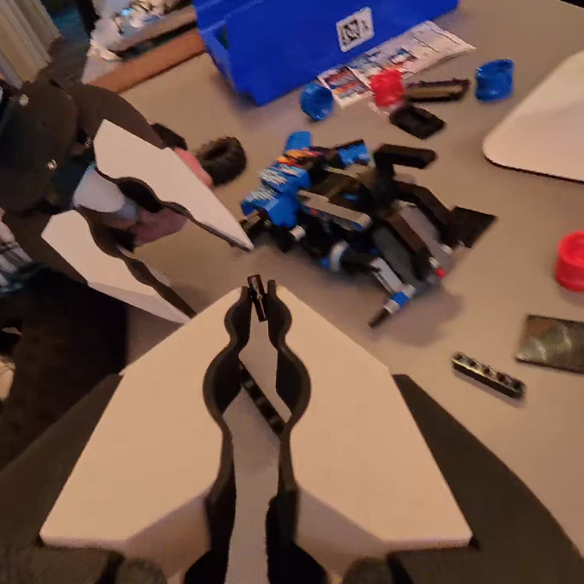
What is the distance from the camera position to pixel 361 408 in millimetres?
85

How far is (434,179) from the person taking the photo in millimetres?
375

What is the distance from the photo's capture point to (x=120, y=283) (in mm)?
223

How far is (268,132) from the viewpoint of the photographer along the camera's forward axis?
52.0 cm

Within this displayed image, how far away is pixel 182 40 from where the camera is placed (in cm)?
76.2

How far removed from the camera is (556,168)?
0.340m

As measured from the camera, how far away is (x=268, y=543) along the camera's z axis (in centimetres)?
21.6

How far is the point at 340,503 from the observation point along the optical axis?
0.066 metres
